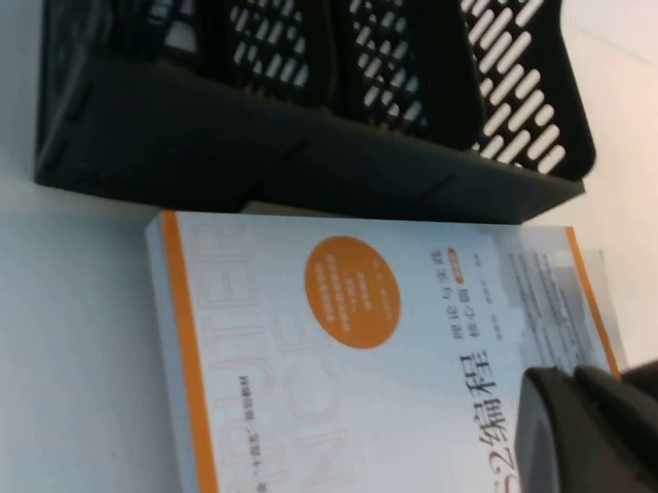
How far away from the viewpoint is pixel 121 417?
0.26 metres

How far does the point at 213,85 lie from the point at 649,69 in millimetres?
633

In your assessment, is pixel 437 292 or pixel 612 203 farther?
pixel 612 203

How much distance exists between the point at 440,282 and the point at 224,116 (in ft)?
0.48

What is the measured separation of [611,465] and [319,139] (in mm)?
218

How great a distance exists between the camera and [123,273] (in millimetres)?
290

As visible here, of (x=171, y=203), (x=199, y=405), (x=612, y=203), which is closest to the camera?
(x=199, y=405)

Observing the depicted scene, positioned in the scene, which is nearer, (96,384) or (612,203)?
(96,384)

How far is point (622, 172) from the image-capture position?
0.62 metres

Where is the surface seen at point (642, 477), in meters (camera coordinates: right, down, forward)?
(0.039, 0.027, 0.076)

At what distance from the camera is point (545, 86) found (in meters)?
0.36

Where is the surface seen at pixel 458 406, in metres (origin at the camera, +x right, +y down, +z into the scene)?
(0.065, 0.074, 0.306)

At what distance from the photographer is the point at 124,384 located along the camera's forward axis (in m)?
0.27

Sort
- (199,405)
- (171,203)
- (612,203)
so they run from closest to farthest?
(199,405)
(171,203)
(612,203)

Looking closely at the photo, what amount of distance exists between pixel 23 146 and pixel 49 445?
0.440 feet

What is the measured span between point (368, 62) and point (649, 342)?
330 millimetres

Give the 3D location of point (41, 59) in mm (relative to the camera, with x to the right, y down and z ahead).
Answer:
(-134, -93, 297)

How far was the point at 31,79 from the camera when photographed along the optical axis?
300 millimetres

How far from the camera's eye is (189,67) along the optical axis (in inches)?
13.58

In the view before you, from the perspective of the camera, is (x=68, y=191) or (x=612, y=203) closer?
(x=68, y=191)

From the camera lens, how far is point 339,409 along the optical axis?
0.27 meters

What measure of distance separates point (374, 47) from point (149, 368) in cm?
27.1

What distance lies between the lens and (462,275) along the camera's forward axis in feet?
1.13
